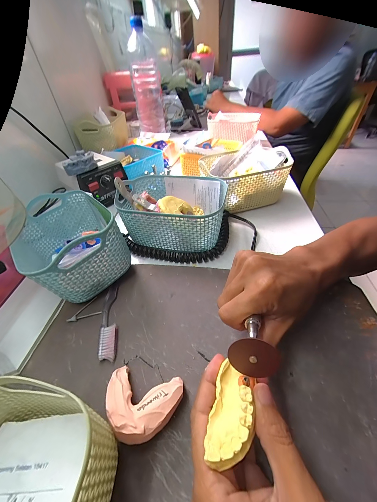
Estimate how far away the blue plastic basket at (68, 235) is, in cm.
29.2
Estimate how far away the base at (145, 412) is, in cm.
17.6
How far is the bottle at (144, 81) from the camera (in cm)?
59.3
